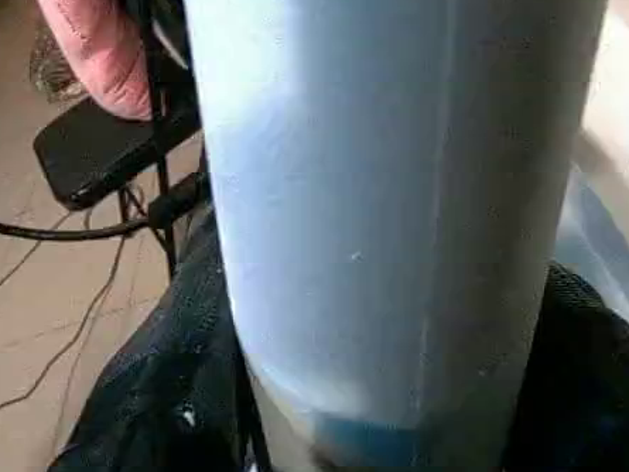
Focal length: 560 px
* **distance from camera to the tube at <400, 163>:** 1.9 in
* **the point at <342, 7> depth estimate:** 1.7 in
* **distance from the point at <430, 45> to the tube at <400, 163>:** 0.4 in
* **the point at <371, 122> distance from viewpoint:** 1.9 in
